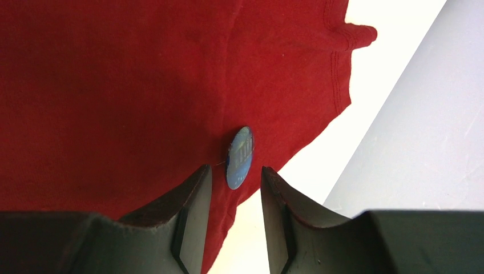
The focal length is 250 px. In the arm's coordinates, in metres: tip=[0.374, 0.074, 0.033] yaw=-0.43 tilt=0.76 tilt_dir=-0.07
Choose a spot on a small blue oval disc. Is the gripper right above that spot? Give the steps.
Small blue oval disc: at (241, 150)
Where the gripper would land: (227, 160)
Error right in the picture ≈ 0.013 m
Error up in the picture ≈ 0.000 m
Picture right, in the arm's axes = (cos(yaw), sin(yaw)) = (cos(-0.43), sin(-0.43)) = (0.909, -0.417)
Picture up, in the arm's axes = (-sin(yaw), cos(yaw)) = (0.417, 0.909)
Move = error right * picture right + error up * picture up = 0.013 * (0.909, -0.417) + 0.000 * (0.417, 0.909) = (0.012, -0.005) m
Goal = tip + move = (0.374, 0.074) + (0.012, -0.005) = (0.386, 0.069) m
Distance to move = sqrt(0.012^2 + (-0.005)^2) = 0.013 m
Lined up (within 0.02 m)? 0.013 < 0.02, so yes
